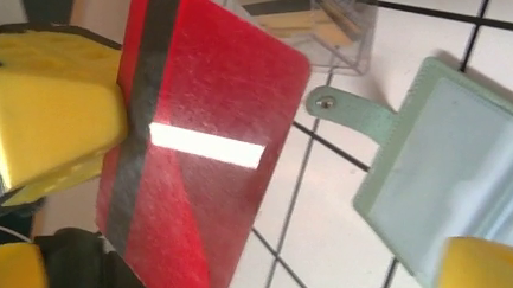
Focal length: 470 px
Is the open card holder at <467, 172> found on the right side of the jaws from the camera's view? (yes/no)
yes
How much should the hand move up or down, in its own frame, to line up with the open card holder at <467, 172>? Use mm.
You'd move 64 mm down.
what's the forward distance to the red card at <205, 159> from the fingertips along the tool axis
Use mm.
Estimated 22 mm.
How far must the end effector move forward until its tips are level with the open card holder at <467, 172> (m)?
0.119 m.
